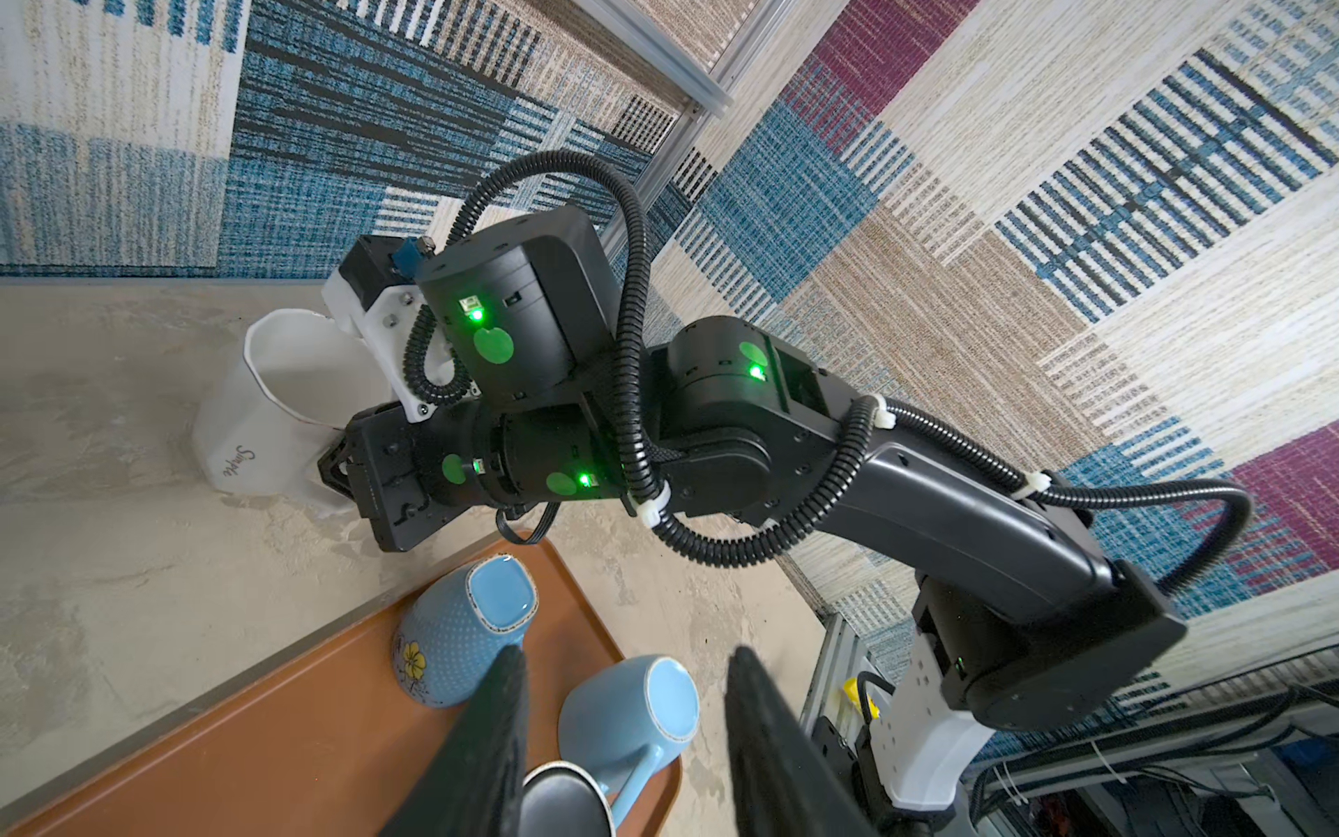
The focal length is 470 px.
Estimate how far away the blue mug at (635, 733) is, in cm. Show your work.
Physical span ≈ 9.4 cm
Endpoints: (579, 685), (669, 762)
Span in pixels = √((669 − 579)² + (762 − 685)²) = 118 px
Depth = focal length × physical span ÷ span in pixels = 470 × 9.4 ÷ 118 = 37.4 cm
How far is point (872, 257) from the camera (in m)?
0.664
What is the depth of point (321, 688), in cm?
31.9
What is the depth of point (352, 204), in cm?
51.1
